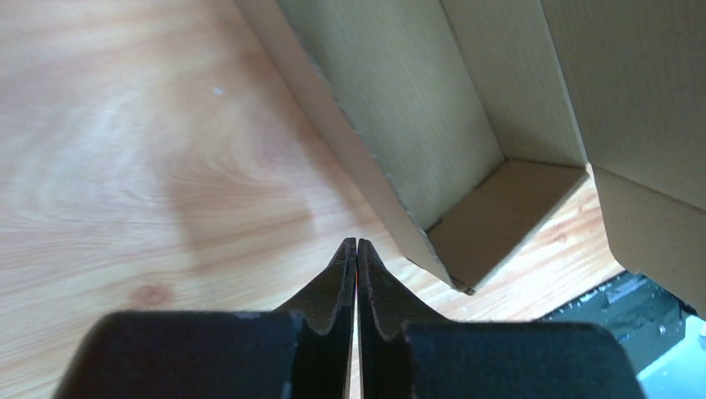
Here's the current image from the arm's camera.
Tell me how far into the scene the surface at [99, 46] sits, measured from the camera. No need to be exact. 13 centimetres
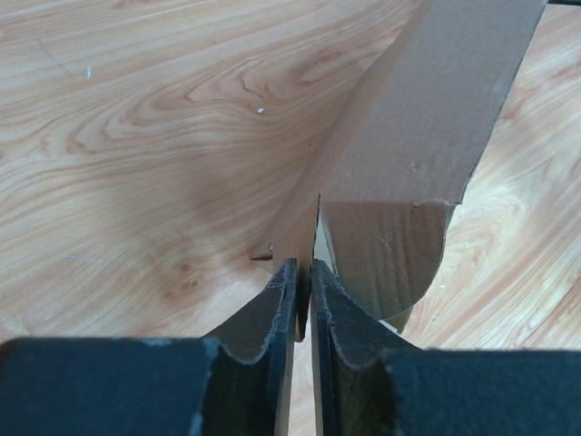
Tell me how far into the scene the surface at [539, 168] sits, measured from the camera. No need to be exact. 38 centimetres
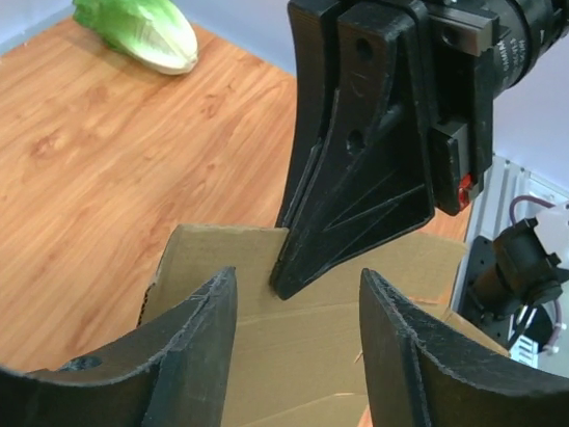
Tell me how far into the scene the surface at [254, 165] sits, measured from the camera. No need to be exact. 64 centimetres
